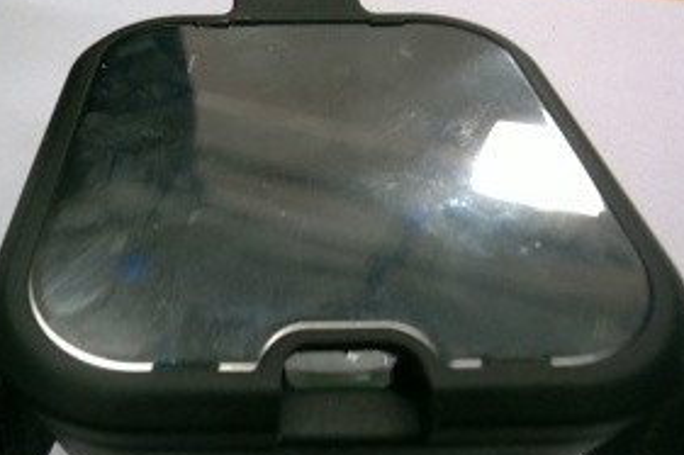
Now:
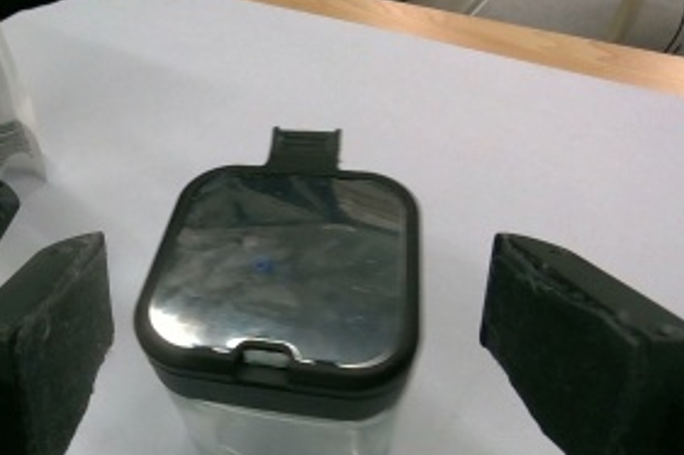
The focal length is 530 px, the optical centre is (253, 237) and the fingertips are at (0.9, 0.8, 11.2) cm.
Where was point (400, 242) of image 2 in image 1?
[539, 107]
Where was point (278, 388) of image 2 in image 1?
[395, 442]
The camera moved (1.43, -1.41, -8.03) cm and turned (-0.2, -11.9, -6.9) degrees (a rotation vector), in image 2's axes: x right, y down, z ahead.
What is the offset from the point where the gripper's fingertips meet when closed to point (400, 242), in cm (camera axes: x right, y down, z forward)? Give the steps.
In image 1: (539, 107)
Lens distortion: small
Corrected for the turn = (539, 107) rotated by (0.2, 11.9, 6.9) degrees = (719, 133)
Disparity in x = 719 - 400 = 319 px
Pixels from centre = 719 - 253 = 466 px
Depth = (focal length * move right - pixels from centre * move ahead) / disparity = (530 * 1.43 - 466 * (-8.03)) / 319 = (757.9 - (-3741.98)) / 319 = 4499.88 / 319 = 14.1 cm
Right of the camera = (x - centre x) * depth / focal length = (400 - 253) * 14.1 / 530 = 3.9 cm
Down from the camera = (y - centre y) * depth / focal length = (242 - 237) * 14.1 / 530 = 0.1 cm
Offset = (right, down, depth) - fingertips = (3.9, 0.1, 14.1) - (0.9, 0.8, 11.2) = (3.0, -0.7, 2.9) cm
Between the fingers? no
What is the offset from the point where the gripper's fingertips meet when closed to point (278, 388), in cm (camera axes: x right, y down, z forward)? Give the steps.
In image 1: (395, 442)
Lens distortion: small
Corrected for the turn = (395, 442) rotated by (0.2, 11.9, 6.9) degrees = (493, 479)
Disparity in x = 493 - 278 = 215 px
Pixels from centre = 493 - 253 = 240 px
Depth = (focal length * move right - pixels from centre * move ahead) / disparity = (530 * 1.43 - 240 * (-8.03)) / 215 = (757.9 - (-1927.2)) / 215 = 2685.1 / 215 = 12.5 cm
Right of the camera = (x - centre x) * depth / focal length = (278 - 253) * 12.5 / 530 = 0.6 cm
Down from the camera = (y - centre y) * depth / focal length = (388 - 237) * 12.5 / 530 = 3.6 cm
Offset = (right, down, depth) - fingertips = (0.6, 3.6, 12.5) - (0.9, 0.8, 11.2) = (-0.3, 2.8, 1.3) cm
Between the fingers? no
